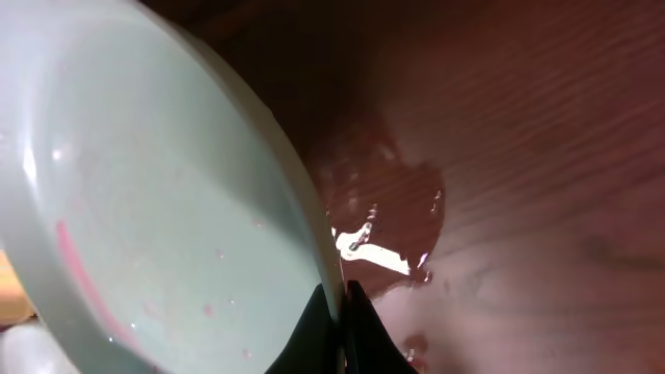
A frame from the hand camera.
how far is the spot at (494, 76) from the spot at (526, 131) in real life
1.3 in.
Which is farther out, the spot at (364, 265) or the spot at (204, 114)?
The spot at (364, 265).
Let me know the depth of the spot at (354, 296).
3.2 in.
